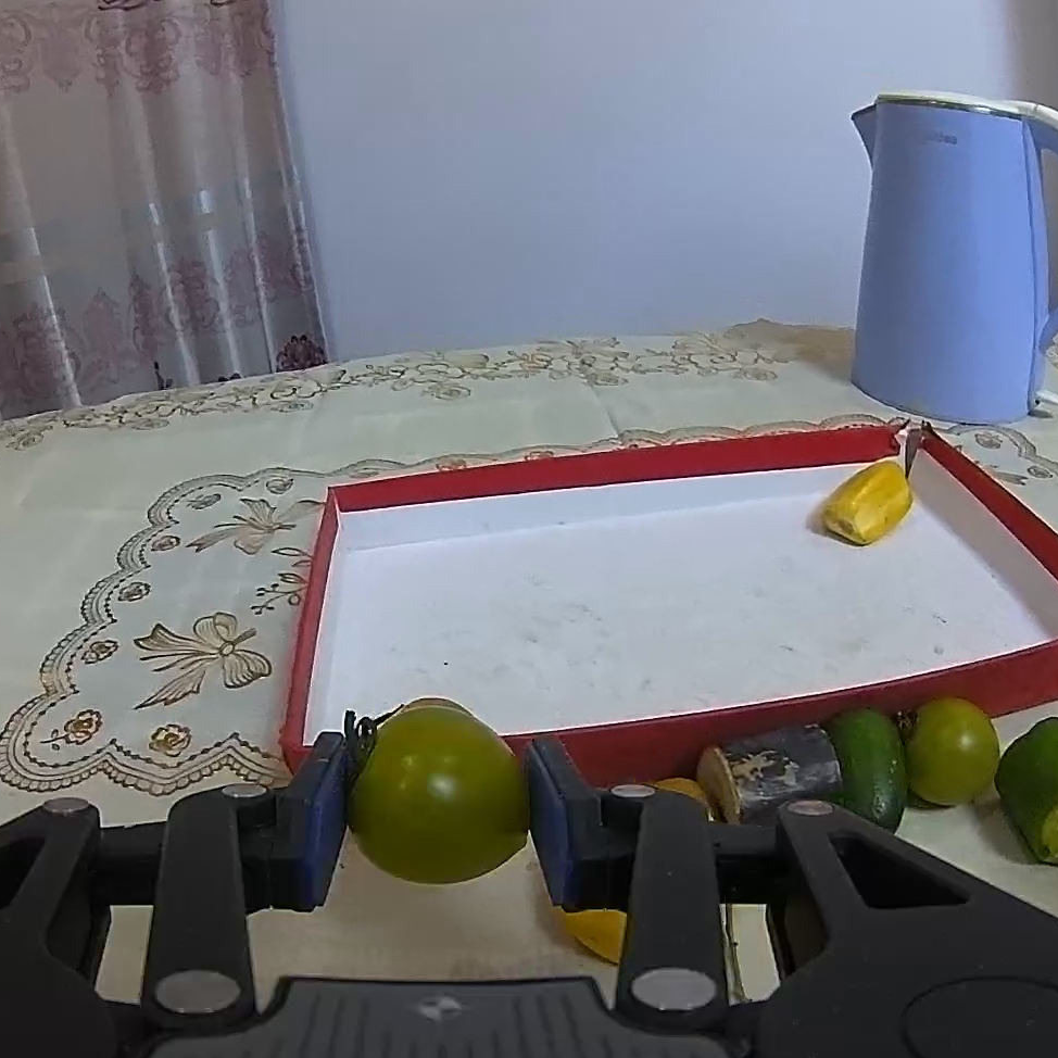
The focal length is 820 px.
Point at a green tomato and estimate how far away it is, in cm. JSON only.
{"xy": [441, 797], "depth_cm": 12.6}
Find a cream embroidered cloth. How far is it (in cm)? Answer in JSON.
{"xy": [37, 606], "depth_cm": 39.4}
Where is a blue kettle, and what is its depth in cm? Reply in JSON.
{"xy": [954, 323], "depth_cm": 46.3}
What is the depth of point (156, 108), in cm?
107.8
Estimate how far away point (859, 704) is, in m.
0.225
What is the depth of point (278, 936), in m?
0.211
